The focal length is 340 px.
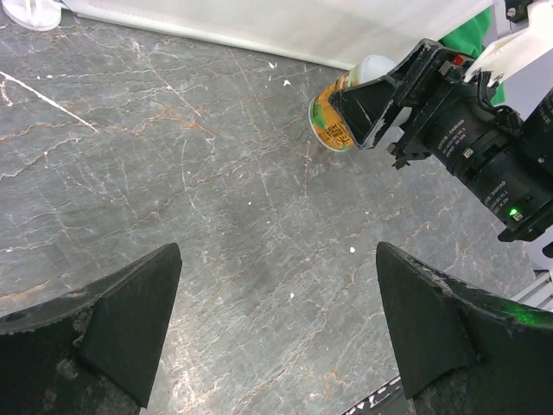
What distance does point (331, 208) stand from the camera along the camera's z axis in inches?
14.81

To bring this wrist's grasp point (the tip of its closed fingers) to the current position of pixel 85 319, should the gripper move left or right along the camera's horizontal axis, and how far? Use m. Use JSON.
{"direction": "left", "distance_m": 0.042}

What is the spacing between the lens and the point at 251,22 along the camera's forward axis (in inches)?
12.25

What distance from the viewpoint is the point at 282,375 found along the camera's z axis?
29.8cm

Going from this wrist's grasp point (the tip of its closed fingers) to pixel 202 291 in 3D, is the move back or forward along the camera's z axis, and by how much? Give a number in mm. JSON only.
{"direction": "forward", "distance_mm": 126}

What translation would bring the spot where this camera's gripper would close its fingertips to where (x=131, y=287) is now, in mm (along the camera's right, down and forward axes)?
(-42, 5, -49)

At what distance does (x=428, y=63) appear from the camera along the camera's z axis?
0.792ft

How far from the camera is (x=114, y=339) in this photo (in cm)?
9.0

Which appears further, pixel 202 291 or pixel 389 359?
pixel 389 359

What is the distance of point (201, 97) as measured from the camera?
0.315m

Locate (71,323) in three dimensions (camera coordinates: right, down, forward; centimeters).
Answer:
(-4.5, 2.5, 7.1)

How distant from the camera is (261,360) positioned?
11.41 inches

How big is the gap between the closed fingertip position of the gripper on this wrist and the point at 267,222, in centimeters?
17.7

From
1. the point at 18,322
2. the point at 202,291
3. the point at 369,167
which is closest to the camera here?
the point at 18,322

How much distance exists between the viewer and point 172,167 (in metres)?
0.284

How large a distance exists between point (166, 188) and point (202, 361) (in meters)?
0.141

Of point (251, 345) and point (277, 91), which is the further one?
point (277, 91)

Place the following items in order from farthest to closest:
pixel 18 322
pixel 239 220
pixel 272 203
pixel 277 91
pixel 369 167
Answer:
pixel 369 167
pixel 277 91
pixel 272 203
pixel 239 220
pixel 18 322

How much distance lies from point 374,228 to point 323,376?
0.582 feet

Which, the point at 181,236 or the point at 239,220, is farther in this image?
the point at 239,220

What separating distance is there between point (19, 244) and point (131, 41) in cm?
18.7

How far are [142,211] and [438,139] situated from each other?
241mm

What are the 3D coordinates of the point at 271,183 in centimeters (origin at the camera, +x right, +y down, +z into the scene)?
(-1.0, -2.3, 33.8)

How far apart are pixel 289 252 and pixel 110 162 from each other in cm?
17.7

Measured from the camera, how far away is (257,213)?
321 millimetres

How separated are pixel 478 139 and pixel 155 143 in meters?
0.251

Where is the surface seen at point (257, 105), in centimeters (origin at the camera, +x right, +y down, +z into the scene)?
(-2.5, -10.5, 35.0)
